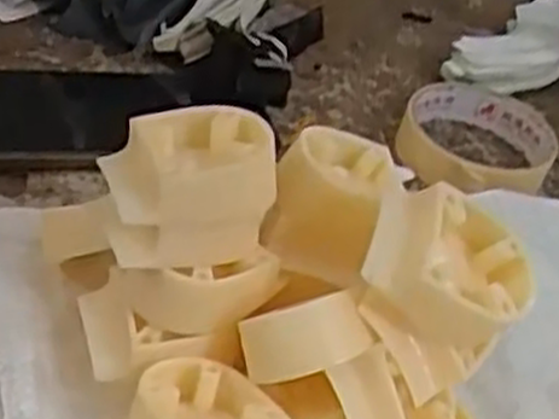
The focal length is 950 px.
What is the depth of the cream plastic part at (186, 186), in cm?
35.4
